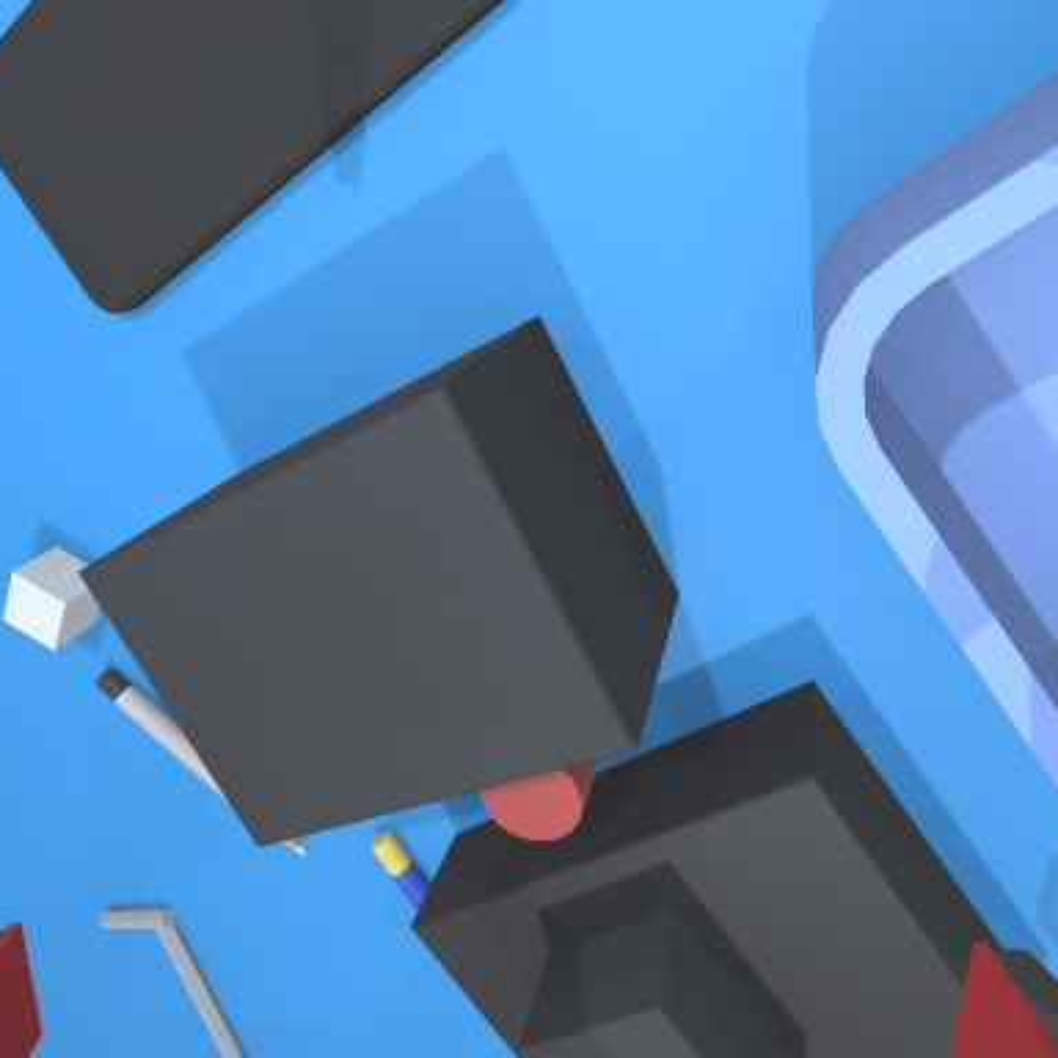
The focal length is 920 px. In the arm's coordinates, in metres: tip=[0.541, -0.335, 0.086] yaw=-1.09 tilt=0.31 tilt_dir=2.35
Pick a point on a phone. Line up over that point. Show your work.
Phone: at (183, 114)
Going straight down, the gripper lands at: (659, 522)
Gap right in the picture ≈ -0.120 m
Gap up in the picture ≈ 0.095 m
Picture right, in the arm's axes = (cos(yaw), sin(yaw)) = (cos(-1.09), sin(-1.09)) = (0.462, -0.887)
Picture up, in the arm's axes = (-sin(yaw), cos(yaw)) = (0.887, 0.462)
Move = gap right * picture right + gap up * picture up = -0.120 * (0.462, -0.887) + 0.095 * (0.887, 0.462) = (0.029, 0.150) m
Goal = tip + move = (0.541, -0.335) + (0.029, 0.150) = (0.570, -0.185) m
Length of the move = sqrt(0.029^2 + 0.150^2) = 0.153 m
Lined up before moving (within 0.02 m)? 0.153 >= 0.02, so no
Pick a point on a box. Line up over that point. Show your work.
Box: at (403, 602)
Going straight down, the gripper lands at: (659, 522)
Gap right in the picture ≈ -0.041 m
Gap up in the picture ≈ 0.007 m (as if seen from straight overhead; perspective puts the point's pixel below the landing spot)
Picture right, in the arm's axes = (cos(yaw), sin(yaw)) = (cos(-1.09), sin(-1.09)) = (0.462, -0.887)
Picture up, in the arm's axes = (-sin(yaw), cos(yaw)) = (0.887, 0.462)
Move = gap right * picture right + gap up * picture up = -0.041 * (0.462, -0.887) + 0.007 * (0.887, 0.462) = (-0.013, 0.040) m
Goal = tip + move = (0.541, -0.335) + (-0.013, 0.040) = (0.528, -0.295) m
Length of the move = sqrt((-0.013)^2 + 0.040^2) = 0.042 m
Lined up before moving (within 0.02 m)? 0.042 >= 0.02, so no
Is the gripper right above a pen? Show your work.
Pen: at (161, 728)
Going straight down, the gripper lands at: (659, 522)
Gap right in the picture ≈ -0.158 m
Gap up in the picture ≈ -0.093 m
Picture right, in the arm's axes = (cos(yaw), sin(yaw)) = (cos(-1.09), sin(-1.09)) = (0.462, -0.887)
Picture up, in the arm's axes = (-sin(yaw), cos(yaw)) = (0.887, 0.462)
Move = gap right * picture right + gap up * picture up = -0.158 * (0.462, -0.887) + (-0.093) * (0.887, 0.462) = (-0.155, 0.097) m
Goal = tip + move = (0.541, -0.335) + (-0.155, 0.097) = (0.386, -0.238) m
Length of the move = sqrt((-0.155)^2 + 0.097^2) = 0.183 m
Lined up (within 0.02 m)? 0.183 >= 0.02, so no
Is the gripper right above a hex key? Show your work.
Hex key: at (183, 968)
Going straight down, the gripper lands at: (659, 522)
Gap right in the picture ≈ -0.167 m
Gap up in the picture ≈ -0.210 m
Picture right, in the arm's axes = (cos(yaw), sin(yaw)) = (cos(-1.09), sin(-1.09)) = (0.462, -0.887)
Picture up, in the arm's axes = (-sin(yaw), cos(yaw)) = (0.887, 0.462)
Move = gap right * picture right + gap up * picture up = -0.167 * (0.462, -0.887) + (-0.210) * (0.887, 0.462) = (-0.263, 0.051) m
Goal = tip + move = (0.541, -0.335) + (-0.263, 0.051) = (0.278, -0.284) m
Length of the move = sqrt((-0.263)^2 + 0.051^2) = 0.268 m
Lined up (within 0.02 m)? 0.268 >= 0.02, so no
